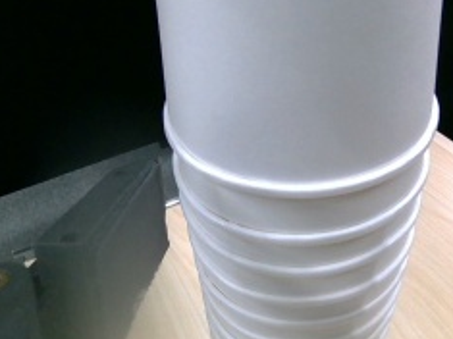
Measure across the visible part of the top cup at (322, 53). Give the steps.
True span ≈ 6.9 cm
Edges: (162, 53), (436, 53)
Apparent span = 436 - 162 = 274 px
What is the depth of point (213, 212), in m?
0.108
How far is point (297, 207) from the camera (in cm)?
10.8
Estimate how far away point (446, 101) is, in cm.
125.1
